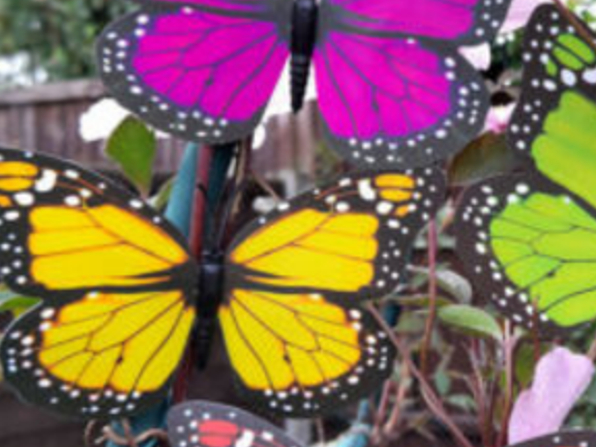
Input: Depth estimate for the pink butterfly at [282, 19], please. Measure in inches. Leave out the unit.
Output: 17.5
